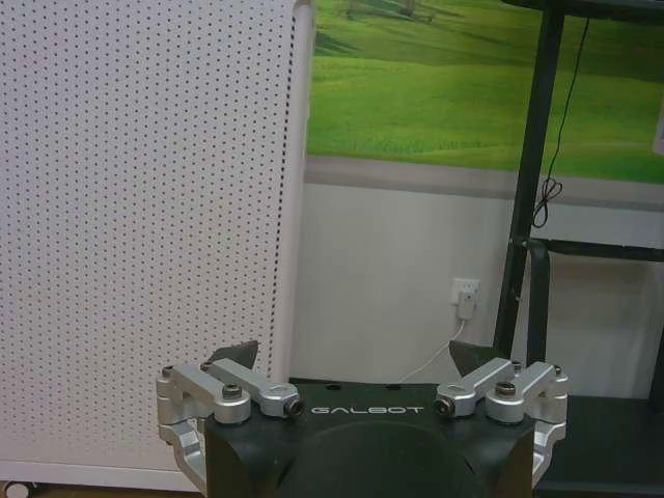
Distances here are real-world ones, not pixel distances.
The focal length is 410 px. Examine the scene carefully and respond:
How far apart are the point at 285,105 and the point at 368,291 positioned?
0.728 m

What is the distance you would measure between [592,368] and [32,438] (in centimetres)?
155.1

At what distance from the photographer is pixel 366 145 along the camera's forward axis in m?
1.231

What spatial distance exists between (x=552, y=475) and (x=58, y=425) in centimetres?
104.1

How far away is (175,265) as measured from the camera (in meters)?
0.743

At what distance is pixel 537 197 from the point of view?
4.124 ft

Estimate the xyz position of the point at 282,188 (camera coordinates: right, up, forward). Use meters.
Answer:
(-0.091, 0.121, 0.731)

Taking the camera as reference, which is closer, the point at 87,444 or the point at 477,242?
the point at 87,444

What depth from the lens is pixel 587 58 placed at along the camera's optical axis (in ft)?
3.916

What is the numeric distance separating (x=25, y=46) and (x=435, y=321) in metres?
1.199

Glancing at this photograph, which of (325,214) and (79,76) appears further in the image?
(325,214)

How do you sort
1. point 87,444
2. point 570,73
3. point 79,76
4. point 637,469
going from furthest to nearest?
1. point 570,73
2. point 637,469
3. point 87,444
4. point 79,76

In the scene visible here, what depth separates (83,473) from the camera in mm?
804

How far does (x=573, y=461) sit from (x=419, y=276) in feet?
2.017

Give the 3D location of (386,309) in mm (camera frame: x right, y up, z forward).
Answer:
(168, -172, 1311)

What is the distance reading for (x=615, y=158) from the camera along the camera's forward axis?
124.0 cm

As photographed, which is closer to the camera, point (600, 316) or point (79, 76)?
point (79, 76)

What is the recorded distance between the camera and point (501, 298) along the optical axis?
1.190 m

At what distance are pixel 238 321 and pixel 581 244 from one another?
0.880m

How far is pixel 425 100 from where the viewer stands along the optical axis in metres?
1.211

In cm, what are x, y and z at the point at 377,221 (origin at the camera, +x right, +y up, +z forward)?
(13.4, 10.6, 126.7)

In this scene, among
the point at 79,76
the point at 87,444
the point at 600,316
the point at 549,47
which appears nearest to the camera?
the point at 79,76

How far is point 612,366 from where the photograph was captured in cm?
134.6
